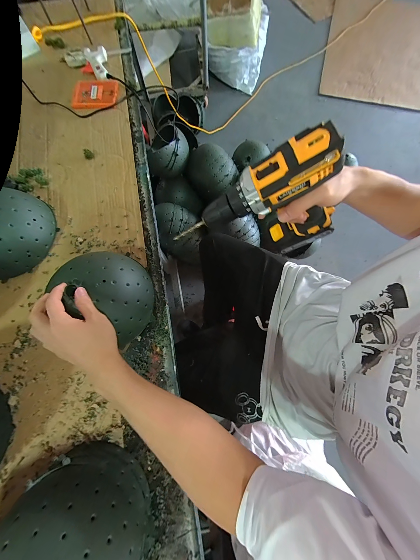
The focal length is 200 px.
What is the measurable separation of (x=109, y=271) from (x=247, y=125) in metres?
1.632

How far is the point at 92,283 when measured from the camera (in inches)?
13.31

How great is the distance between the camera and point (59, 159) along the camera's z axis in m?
0.529

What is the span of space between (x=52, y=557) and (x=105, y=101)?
2.963 ft

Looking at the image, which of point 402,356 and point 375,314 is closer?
point 402,356

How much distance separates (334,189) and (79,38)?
3.356ft

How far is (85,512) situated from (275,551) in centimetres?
24.0

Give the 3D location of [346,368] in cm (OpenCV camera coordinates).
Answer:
(22.6, 14.7, 33.1)

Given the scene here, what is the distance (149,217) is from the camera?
47.8cm

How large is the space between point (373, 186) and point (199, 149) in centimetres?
82.8

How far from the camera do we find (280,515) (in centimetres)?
19.1

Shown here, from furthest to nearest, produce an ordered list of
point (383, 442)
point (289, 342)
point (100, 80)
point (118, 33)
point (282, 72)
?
point (282, 72), point (118, 33), point (100, 80), point (289, 342), point (383, 442)

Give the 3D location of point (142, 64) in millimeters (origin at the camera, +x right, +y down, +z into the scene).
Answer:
(-478, -1525, 1411)

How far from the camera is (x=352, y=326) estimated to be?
33.6 centimetres

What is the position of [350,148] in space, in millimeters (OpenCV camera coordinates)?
(1007, -945, 1431)

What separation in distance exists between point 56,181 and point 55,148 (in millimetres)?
115

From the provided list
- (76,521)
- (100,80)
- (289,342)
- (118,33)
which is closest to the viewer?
(76,521)

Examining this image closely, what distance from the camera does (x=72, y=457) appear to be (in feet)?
1.076

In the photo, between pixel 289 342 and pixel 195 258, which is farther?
pixel 195 258

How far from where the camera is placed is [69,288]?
32.6cm

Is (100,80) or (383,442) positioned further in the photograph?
(100,80)

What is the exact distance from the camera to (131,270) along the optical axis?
1.281ft

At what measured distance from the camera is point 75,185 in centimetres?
50.8
